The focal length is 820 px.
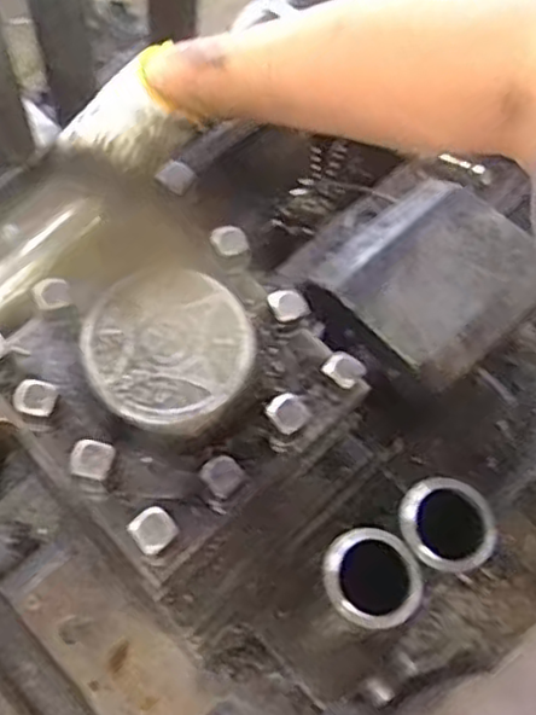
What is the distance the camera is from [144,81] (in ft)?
1.523

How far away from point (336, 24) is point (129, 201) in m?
0.167

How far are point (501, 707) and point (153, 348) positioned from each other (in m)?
0.207

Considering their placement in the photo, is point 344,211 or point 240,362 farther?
point 344,211

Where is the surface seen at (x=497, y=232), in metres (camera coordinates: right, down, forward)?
(0.155, -0.086, 0.565)

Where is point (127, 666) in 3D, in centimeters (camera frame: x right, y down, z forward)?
(-9.2, 19.9, 53.5)

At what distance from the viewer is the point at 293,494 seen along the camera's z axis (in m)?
0.519

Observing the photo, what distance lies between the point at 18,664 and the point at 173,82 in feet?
1.264

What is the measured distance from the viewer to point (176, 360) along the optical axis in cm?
38.7

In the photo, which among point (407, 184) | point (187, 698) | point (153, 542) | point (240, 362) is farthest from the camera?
point (407, 184)

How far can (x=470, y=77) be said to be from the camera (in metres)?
0.373

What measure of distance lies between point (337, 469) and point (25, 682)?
0.812 feet

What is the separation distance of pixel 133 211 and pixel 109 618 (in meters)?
0.269

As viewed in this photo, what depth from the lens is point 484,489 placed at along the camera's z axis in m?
0.638

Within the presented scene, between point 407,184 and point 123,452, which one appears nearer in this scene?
point 123,452

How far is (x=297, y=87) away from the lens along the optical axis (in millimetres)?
430

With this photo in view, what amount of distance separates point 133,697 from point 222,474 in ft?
0.750

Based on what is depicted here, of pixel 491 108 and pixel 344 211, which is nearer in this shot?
pixel 491 108

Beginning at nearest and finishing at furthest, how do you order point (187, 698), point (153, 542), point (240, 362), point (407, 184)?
point (153, 542) → point (240, 362) → point (187, 698) → point (407, 184)

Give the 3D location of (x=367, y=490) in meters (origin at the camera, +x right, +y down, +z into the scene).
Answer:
(0.069, 0.093, 0.584)

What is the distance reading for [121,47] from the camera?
748mm

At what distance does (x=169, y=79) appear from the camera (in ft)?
1.495

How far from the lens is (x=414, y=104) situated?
1.320 feet
